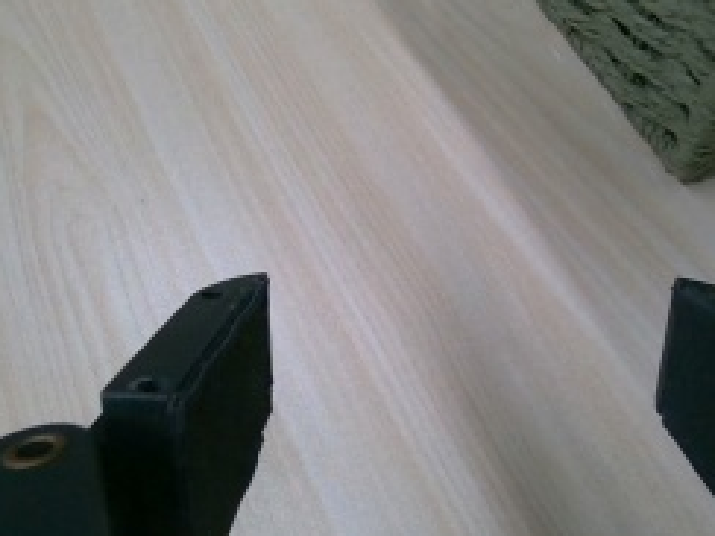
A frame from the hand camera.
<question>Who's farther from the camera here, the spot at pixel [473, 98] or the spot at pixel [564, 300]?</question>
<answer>The spot at pixel [473, 98]</answer>
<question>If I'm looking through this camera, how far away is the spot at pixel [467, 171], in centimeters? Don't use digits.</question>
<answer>Nineteen centimetres</answer>
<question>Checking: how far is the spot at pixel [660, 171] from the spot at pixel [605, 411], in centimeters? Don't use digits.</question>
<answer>Seven centimetres</answer>
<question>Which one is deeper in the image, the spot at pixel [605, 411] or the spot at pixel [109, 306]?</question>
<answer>The spot at pixel [109, 306]</answer>
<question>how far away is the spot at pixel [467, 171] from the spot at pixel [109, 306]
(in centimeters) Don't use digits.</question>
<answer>Twelve centimetres</answer>
